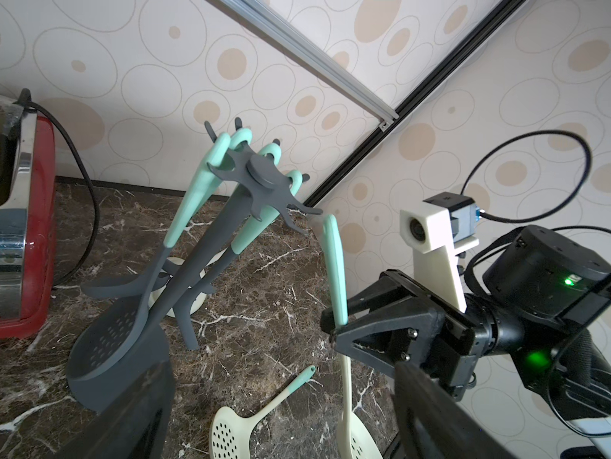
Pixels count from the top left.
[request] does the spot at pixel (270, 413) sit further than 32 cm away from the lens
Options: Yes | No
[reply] Yes
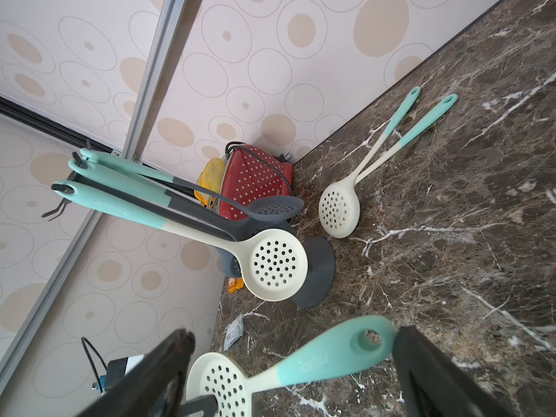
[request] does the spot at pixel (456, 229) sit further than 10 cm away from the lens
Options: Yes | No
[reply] Yes
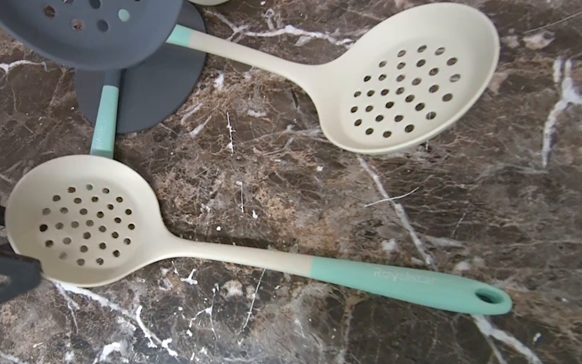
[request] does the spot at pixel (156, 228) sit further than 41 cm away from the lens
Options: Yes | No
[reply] No
